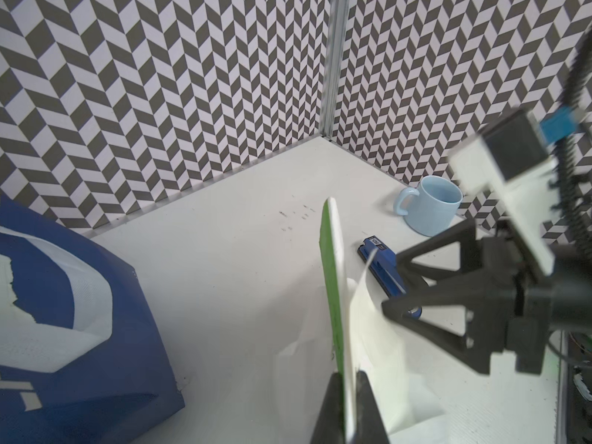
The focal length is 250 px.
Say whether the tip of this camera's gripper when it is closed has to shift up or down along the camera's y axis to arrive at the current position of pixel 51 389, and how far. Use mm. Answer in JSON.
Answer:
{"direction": "down", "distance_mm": 41}

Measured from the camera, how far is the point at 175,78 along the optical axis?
0.461 metres

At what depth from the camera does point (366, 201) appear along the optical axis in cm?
58.1

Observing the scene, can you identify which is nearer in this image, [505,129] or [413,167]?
[505,129]

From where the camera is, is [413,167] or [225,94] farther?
[413,167]

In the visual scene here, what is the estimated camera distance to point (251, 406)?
0.958 ft

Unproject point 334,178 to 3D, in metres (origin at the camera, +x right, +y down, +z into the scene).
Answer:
(0.104, -0.100, 0.626)

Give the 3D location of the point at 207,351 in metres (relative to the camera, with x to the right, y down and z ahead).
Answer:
(-0.113, 0.160, 0.337)

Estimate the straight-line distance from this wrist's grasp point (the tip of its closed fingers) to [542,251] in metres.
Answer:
0.148

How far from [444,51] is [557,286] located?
54.6 centimetres

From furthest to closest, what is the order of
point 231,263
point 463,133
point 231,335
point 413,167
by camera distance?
point 413,167 → point 463,133 → point 231,263 → point 231,335

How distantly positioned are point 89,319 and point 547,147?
13.43 inches

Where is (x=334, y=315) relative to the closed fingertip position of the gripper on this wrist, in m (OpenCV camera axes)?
(-0.001, -0.023, 0.000)

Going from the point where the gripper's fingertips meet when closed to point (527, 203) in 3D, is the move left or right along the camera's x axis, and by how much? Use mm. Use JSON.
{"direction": "right", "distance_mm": 124}

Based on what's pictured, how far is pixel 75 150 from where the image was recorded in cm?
42.0

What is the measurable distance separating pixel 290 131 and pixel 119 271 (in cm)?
51.7

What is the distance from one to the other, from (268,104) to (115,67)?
0.935 feet

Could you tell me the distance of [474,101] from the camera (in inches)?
19.48

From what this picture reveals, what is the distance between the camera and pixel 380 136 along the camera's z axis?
683 mm

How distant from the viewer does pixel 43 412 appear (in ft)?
0.557

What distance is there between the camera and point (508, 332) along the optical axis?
0.416ft

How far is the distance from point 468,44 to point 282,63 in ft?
1.265

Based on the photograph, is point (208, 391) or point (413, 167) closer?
point (208, 391)

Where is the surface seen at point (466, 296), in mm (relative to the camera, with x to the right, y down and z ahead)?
(104, 42, 136)

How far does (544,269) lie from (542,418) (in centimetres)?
32.7

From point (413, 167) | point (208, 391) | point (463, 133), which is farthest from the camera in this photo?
point (413, 167)

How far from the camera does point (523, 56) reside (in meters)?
0.412
